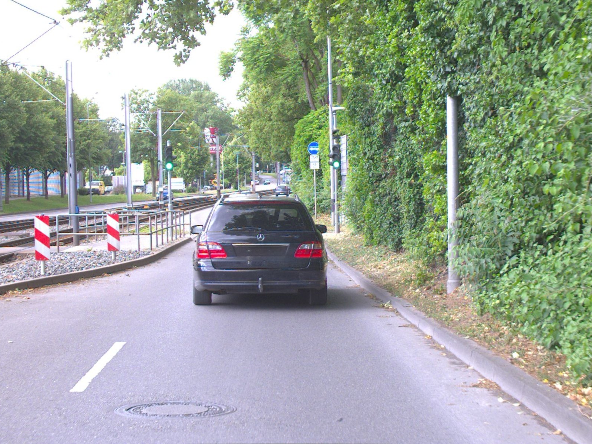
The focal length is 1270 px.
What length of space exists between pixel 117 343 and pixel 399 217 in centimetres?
1363

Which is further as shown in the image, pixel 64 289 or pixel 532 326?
pixel 64 289

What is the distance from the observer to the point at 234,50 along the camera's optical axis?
70.3 metres

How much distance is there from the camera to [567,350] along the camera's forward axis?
1027 centimetres

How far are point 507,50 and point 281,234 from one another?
442 cm

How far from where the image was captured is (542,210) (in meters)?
12.4

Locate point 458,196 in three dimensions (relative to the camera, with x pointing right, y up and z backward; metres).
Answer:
(2.08, 0.33, -16.28)

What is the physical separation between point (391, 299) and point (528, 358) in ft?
24.8

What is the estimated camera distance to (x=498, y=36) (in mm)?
12686

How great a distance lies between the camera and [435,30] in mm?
15159

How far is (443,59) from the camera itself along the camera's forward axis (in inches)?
636

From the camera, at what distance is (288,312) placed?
1599cm

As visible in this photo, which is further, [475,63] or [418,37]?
[418,37]

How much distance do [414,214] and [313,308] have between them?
29.2ft

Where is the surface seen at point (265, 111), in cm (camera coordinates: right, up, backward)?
(-191, 689, -7944)

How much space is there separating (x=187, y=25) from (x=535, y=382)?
18.7m

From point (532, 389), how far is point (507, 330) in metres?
3.04

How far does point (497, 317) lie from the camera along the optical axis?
13052 mm

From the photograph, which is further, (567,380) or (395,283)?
(395,283)

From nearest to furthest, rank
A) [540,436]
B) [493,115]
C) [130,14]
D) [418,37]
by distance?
[540,436] → [493,115] → [418,37] → [130,14]

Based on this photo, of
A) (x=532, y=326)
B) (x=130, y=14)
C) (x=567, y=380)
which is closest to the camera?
(x=567, y=380)

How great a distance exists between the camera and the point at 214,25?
29.5m

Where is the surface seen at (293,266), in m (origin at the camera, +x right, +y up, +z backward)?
(-0.03, -0.55, -15.55)
